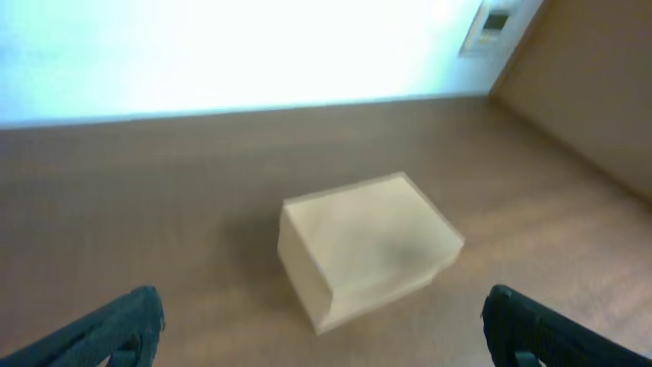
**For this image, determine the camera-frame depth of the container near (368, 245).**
It's roughly 15.4 in from the lens.

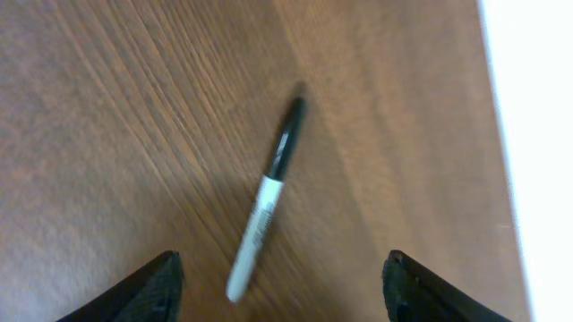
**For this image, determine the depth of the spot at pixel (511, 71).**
It's roughly 8.6 in from the lens.

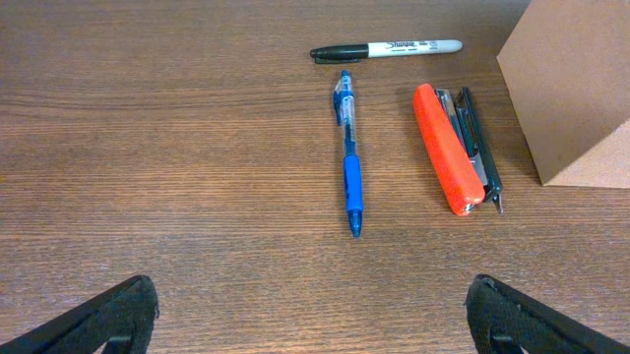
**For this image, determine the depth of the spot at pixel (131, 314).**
It's roughly 3.3 in from the lens.

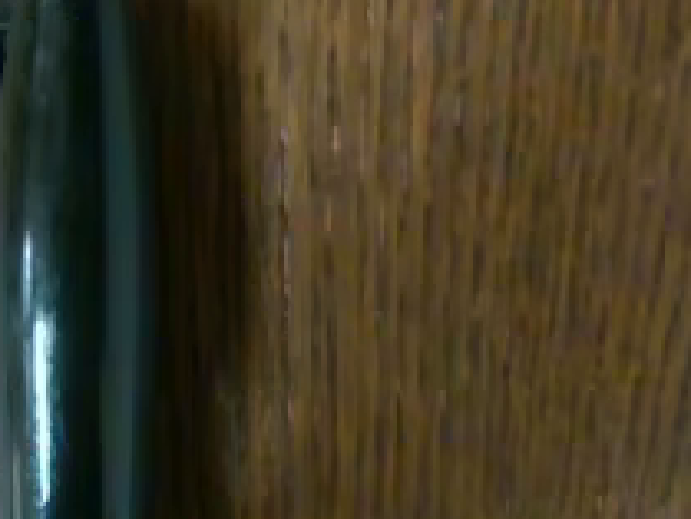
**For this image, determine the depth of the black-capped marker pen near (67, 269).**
It's roughly 2.8 in from the lens.

